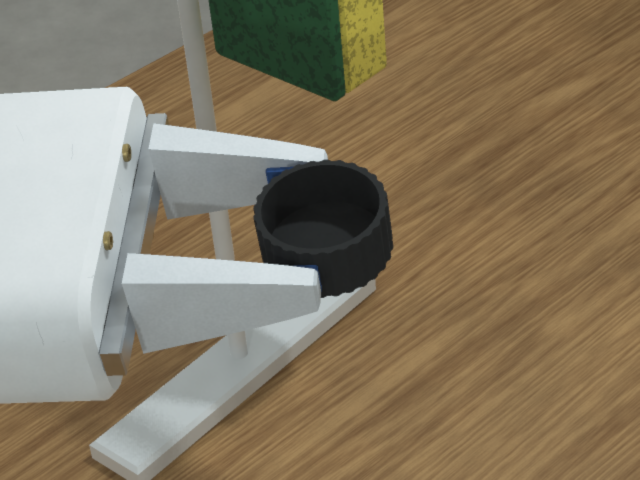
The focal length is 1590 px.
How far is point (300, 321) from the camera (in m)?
0.738
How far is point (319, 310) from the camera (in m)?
0.743
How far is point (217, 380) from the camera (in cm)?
71.0
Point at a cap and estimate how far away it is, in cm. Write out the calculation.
Position in the image: (326, 223)
Endpoints: (257, 237), (390, 220)
Size in the image = √((390 - 257)² + (237 - 220)²) = 134 px
Actual size ≈ 3.6 cm
Depth = focal length · actual size / size in the image = 1590 · 3.6 / 134 = 42.7 cm
